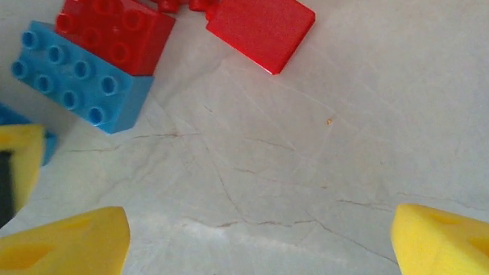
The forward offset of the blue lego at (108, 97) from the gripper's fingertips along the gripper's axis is 7cm.
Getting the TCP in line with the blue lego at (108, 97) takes 7cm left and 1cm up.
